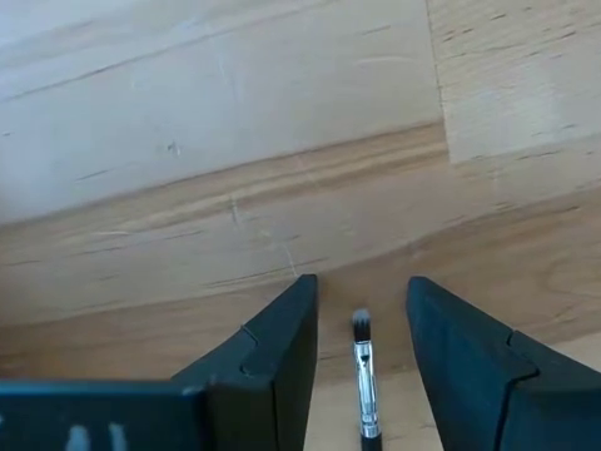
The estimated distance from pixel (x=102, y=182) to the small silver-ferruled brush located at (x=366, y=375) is 8.0 cm.
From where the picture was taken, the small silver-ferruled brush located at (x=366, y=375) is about 10.6 cm away.
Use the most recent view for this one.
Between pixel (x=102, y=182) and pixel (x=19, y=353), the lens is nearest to pixel (x=102, y=182).
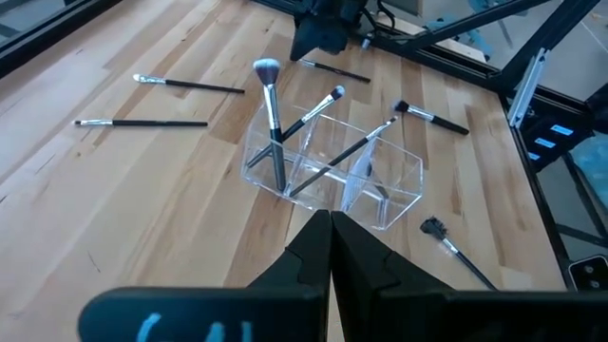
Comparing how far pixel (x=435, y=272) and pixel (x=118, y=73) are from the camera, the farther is pixel (x=118, y=73).
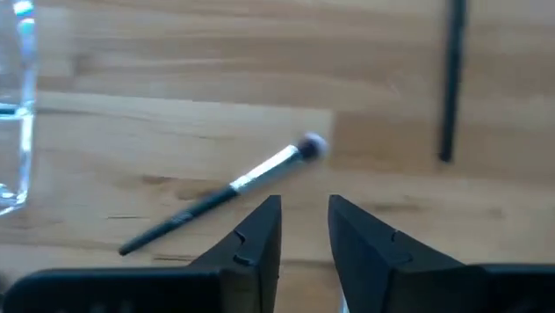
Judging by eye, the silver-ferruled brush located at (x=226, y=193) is 16.7 cm from the camera.
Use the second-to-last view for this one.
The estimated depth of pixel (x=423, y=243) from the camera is 36.7 cm.
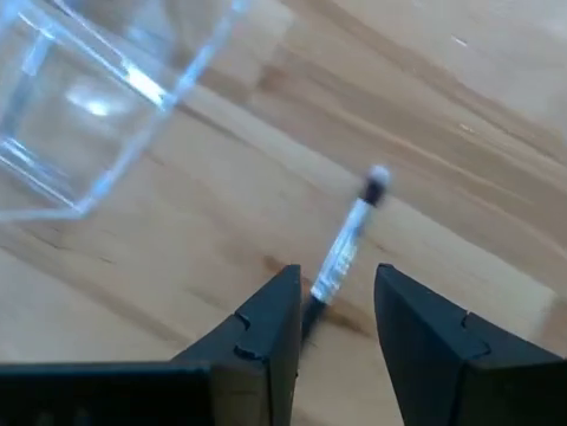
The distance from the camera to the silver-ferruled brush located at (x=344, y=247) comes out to 15.0 cm.
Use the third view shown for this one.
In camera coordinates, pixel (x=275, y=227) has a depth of 7.9 cm.
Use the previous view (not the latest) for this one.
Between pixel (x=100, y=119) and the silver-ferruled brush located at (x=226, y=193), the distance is 8.3 cm.
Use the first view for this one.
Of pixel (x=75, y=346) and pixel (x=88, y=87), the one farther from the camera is pixel (x=75, y=346).
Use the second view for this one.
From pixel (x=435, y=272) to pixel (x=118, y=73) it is 46.5 cm.
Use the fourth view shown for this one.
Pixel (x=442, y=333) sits 6.6 cm from the camera.
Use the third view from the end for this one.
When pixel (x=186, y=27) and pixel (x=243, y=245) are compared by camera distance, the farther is pixel (x=186, y=27).
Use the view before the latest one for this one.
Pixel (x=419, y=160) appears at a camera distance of 15.7 cm.
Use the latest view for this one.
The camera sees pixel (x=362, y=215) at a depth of 14.9 cm.
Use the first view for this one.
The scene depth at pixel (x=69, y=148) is 9.4 cm.
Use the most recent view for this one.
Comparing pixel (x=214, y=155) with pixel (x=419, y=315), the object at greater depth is pixel (x=214, y=155).
